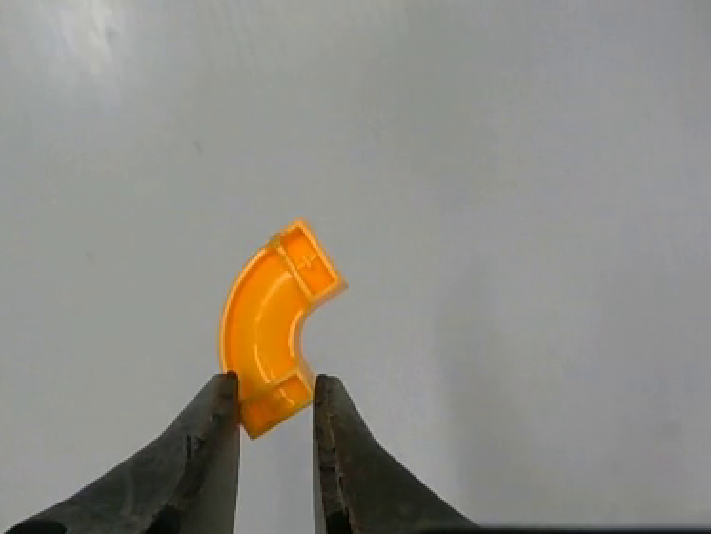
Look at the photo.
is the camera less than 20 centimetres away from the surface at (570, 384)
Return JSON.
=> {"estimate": false}
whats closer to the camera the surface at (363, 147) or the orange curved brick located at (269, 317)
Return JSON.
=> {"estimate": "orange curved brick located at (269, 317)"}
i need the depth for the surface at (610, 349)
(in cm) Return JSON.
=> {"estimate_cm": 33.0}
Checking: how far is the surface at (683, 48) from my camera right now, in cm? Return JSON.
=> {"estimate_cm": 31.2}
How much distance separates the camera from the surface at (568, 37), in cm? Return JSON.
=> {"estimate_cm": 31.0}
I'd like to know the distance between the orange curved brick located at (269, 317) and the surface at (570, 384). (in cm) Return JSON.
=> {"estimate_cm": 21.8}
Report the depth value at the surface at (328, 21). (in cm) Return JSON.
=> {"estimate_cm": 30.6}
